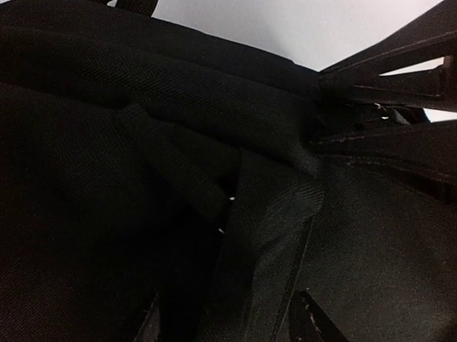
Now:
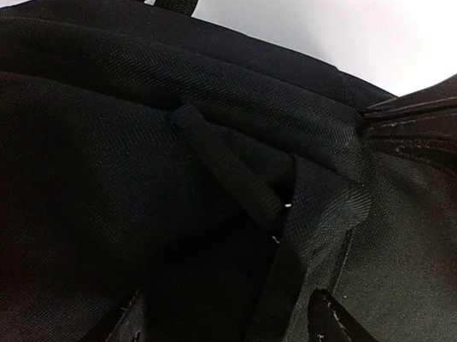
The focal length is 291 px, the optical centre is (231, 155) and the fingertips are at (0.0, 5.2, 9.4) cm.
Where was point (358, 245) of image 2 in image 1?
[317, 237]
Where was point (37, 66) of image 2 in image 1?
out of view
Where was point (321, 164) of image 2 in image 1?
[270, 156]
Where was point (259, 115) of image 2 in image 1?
[208, 111]
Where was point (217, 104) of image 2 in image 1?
[167, 101]
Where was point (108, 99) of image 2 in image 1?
[60, 100]
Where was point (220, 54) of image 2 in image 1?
[174, 51]
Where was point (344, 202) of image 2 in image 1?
[293, 194]
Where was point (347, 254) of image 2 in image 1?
[306, 246]
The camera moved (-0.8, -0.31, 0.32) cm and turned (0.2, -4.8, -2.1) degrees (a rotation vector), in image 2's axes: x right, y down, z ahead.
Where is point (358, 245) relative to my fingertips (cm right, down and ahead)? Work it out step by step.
Same point in image 1: (317, 237)
Lens distortion: too large to triangulate
Depth by eye: about 12.3 cm
Right of the camera: about 5.9 cm
Down from the camera: about 4.2 cm
From the fingertips = (right, down, depth) - fingertips = (5.9, 4.2, 12.3) - (0.0, 5.2, 9.4) = (5.9, -1.0, 2.9) cm
Between the fingers? no
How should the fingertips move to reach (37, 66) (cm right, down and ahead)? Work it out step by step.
Same point in image 1: out of view, so can't triangulate
Depth by eye: about 8.9 cm
Right of the camera: about -7.3 cm
Down from the camera: about -3.4 cm
From the fingertips = (right, down, depth) - fingertips = (-7.3, -3.4, 8.9) - (0.0, 5.2, 9.4) = (-7.3, -8.6, -0.5) cm
Between the fingers? no
